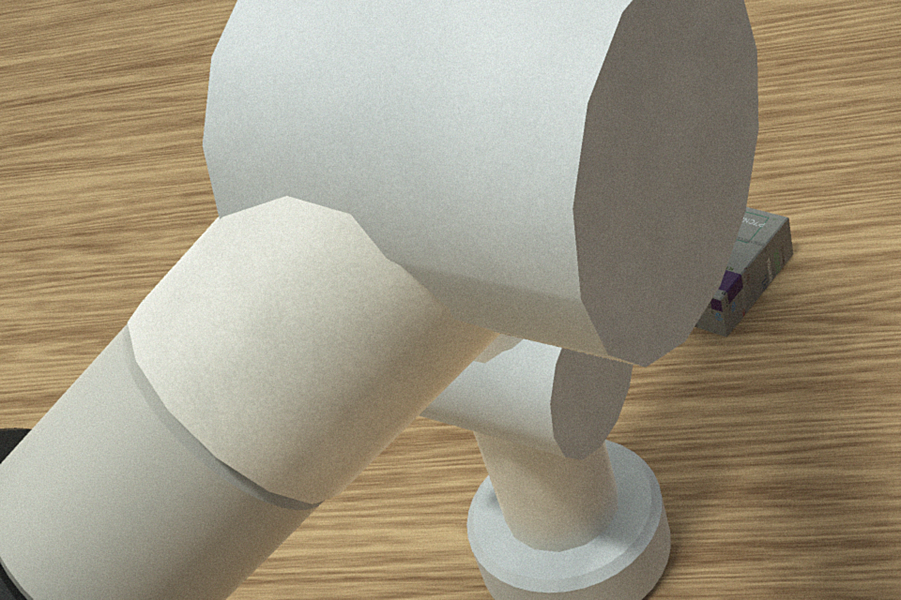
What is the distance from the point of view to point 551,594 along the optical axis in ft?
1.97

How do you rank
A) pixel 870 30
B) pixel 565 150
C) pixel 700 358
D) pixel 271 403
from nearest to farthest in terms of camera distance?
pixel 565 150
pixel 271 403
pixel 700 358
pixel 870 30

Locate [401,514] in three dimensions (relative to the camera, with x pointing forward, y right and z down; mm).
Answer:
(697, -25, 108)

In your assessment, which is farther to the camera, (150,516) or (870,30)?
(870,30)

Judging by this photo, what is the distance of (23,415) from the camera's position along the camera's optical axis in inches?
32.79

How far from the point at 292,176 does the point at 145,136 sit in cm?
84.6

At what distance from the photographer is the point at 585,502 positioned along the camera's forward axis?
595 millimetres

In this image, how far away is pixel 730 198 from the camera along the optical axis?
0.25m

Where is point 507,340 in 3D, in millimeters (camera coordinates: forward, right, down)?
(527, 22, 16)

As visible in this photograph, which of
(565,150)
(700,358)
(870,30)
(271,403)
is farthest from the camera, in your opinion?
(870,30)

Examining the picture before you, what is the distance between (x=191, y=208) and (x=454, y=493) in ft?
1.16

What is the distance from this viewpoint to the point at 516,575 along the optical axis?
0.61 metres

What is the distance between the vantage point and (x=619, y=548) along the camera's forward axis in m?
0.60

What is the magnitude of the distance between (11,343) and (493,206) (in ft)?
2.43

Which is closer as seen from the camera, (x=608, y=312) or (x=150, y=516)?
(x=608, y=312)

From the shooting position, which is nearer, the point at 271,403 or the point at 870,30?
the point at 271,403

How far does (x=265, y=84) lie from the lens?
23.4 cm

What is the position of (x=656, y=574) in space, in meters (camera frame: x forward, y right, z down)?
(0.620, 0.093, 0.123)

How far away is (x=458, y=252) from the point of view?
220 millimetres

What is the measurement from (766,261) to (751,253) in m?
0.01

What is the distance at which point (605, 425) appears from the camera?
56.5 centimetres

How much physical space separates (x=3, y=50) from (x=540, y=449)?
0.85 meters

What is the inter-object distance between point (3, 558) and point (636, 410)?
1.601 ft
